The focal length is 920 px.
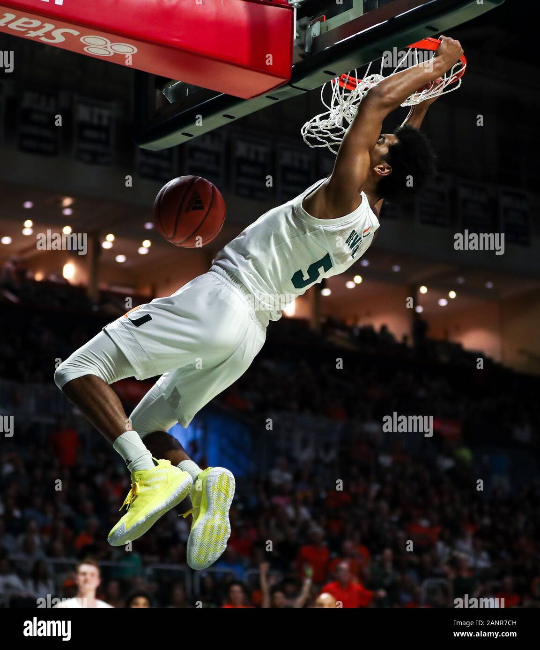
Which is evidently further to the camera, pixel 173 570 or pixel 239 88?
pixel 173 570

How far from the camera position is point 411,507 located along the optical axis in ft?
46.8

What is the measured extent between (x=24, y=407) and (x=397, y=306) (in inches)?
503

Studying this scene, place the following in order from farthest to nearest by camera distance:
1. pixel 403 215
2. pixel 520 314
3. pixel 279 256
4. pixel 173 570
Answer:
1. pixel 520 314
2. pixel 403 215
3. pixel 173 570
4. pixel 279 256

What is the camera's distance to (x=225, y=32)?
3994 mm

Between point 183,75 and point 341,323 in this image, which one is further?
point 341,323

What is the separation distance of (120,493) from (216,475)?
8064 mm

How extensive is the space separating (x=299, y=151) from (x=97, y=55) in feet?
46.4

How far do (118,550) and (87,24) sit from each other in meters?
7.47

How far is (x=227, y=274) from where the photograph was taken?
4.07 metres

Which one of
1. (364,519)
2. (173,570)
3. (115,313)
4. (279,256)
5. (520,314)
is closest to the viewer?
(279,256)

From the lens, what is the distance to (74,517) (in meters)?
10.7

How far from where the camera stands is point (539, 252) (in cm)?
2169

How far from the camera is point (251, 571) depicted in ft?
32.5

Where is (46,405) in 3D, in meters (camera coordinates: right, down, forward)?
(-3.20, 1.15, 13.17)

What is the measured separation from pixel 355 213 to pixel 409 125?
666 mm

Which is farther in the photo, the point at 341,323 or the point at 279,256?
the point at 341,323

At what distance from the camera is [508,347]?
23.8 metres

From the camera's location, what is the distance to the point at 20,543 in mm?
9969

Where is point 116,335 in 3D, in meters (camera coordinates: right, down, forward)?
(-0.64, 0.04, 3.86)

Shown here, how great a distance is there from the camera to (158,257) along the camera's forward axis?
21.6 meters

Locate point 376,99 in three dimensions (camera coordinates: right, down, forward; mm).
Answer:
(433, -921, 3756)

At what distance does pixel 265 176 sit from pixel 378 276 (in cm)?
613
